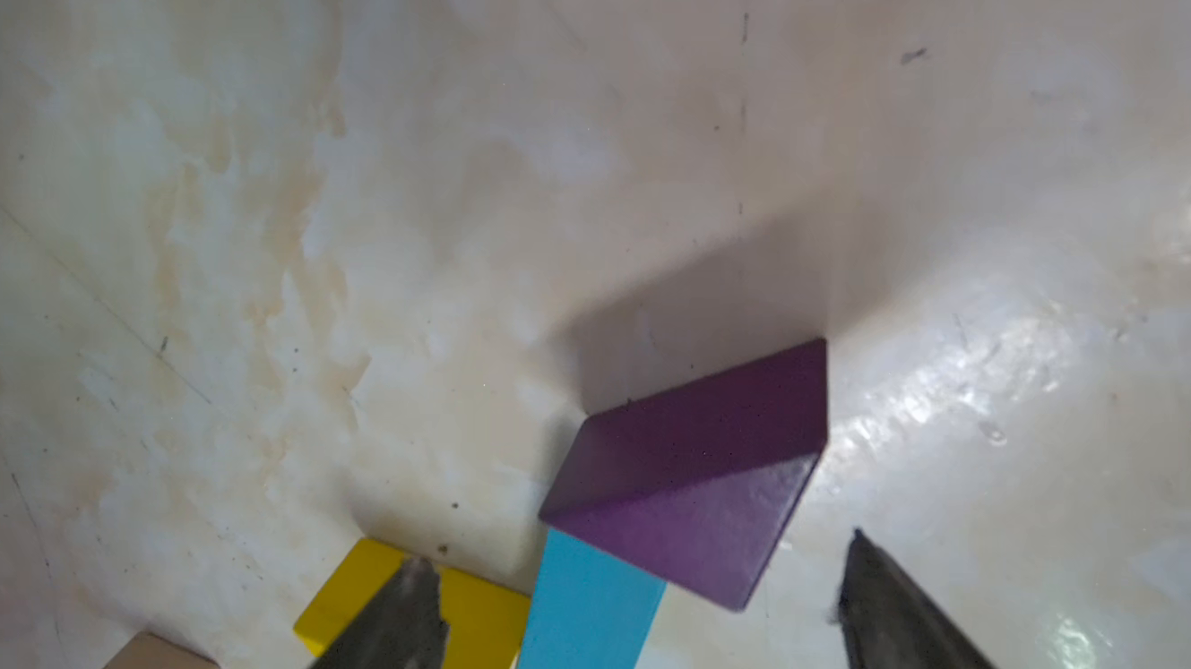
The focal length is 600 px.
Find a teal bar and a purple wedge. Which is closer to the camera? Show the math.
Teal bar: at (585, 641), depth ≈ 15.2 cm
Purple wedge: at (686, 480), depth ≈ 10.7 cm
Comparison: 10.7 < 15.2
Answer: purple wedge
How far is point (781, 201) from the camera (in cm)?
11.2
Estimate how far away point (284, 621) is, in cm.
22.1
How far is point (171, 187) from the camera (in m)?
0.154
